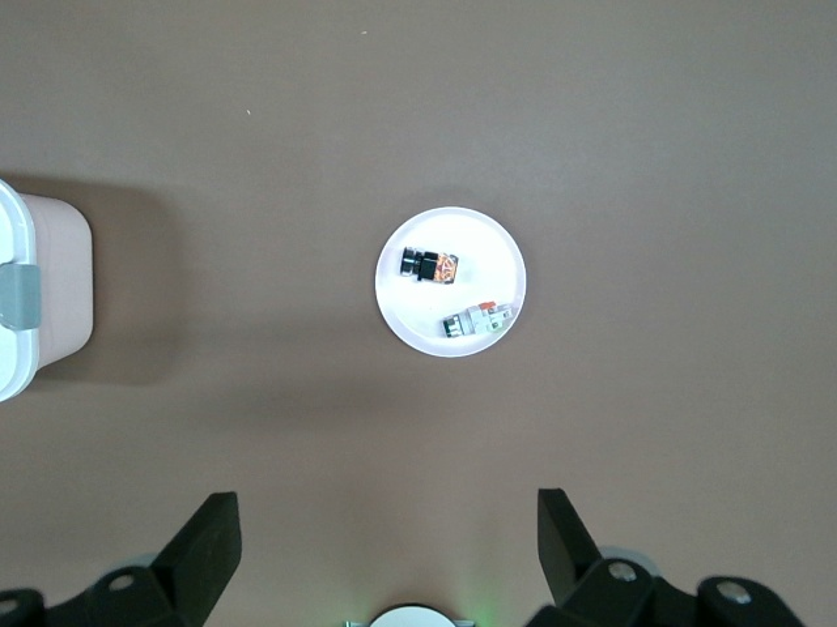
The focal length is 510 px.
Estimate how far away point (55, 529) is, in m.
0.705
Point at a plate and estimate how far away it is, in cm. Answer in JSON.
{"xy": [451, 235], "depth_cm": 62.6}
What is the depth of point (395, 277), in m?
0.632
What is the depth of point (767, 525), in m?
0.685
